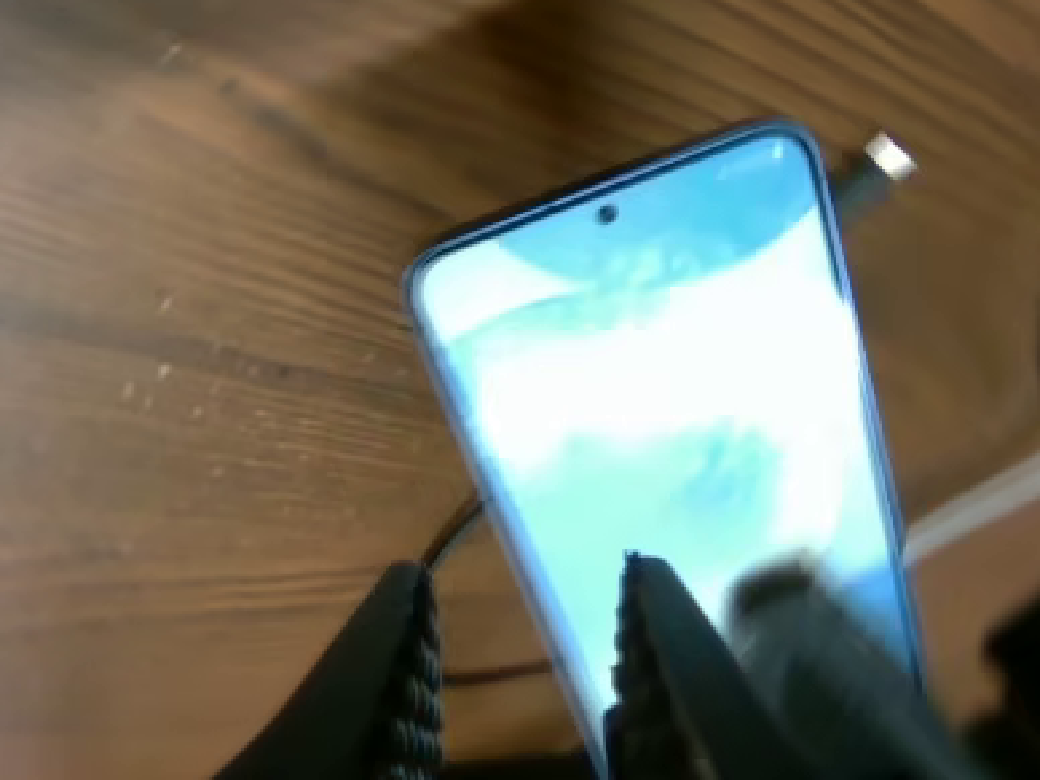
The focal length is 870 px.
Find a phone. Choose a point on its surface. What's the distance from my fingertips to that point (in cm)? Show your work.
Where the fingertips would meet: pixel (492, 607), depth ≈ 9.5 cm
Phone: pixel (639, 328), depth ≈ 15.7 cm
Ahead = object depth − fingertip depth = 15.7 − 9.5 = 6.2 cm
Right of the fingertips ≈ 2.6 cm
Down from the fingertips ≈ -2.9 cm
Distance = √(ahead² + right² + down²) = √(6.2² + 2.6² + (-2.9)²) = 7.3 cm
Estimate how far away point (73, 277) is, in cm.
19.0
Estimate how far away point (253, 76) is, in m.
0.172
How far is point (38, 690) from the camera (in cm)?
30.5
